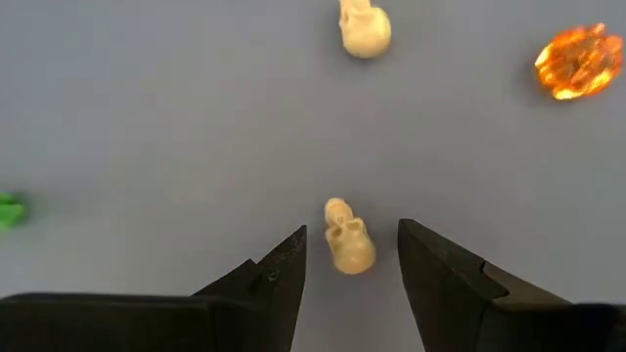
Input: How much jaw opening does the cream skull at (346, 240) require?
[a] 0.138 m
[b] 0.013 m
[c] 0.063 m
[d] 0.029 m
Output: b
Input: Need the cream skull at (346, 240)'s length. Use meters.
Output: 0.025 m
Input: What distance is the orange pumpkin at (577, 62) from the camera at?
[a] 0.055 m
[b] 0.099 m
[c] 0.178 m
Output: b
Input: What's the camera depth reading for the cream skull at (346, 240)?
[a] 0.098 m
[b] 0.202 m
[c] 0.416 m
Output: a
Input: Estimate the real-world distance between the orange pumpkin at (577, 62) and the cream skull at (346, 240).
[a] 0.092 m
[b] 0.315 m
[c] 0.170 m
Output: a
